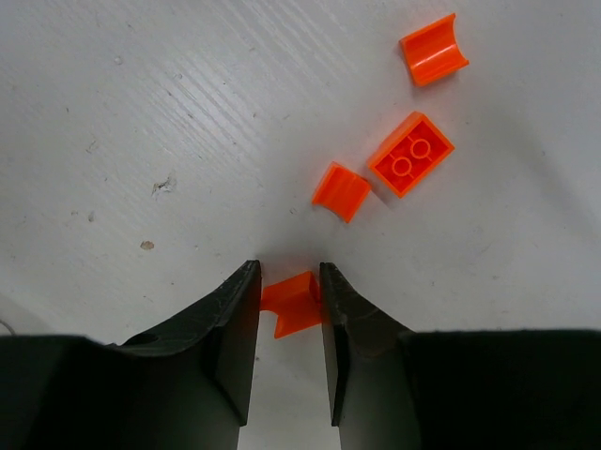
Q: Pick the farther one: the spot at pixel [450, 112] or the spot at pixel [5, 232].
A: spot at pixel [5, 232]
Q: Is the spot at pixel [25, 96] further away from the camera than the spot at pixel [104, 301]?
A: no
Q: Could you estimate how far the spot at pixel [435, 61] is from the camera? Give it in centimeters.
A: 11.7
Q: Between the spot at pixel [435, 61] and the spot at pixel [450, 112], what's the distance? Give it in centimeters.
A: 1.8
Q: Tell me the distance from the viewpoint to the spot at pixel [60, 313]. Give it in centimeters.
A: 16.4
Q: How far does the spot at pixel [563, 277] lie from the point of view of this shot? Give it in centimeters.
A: 14.7
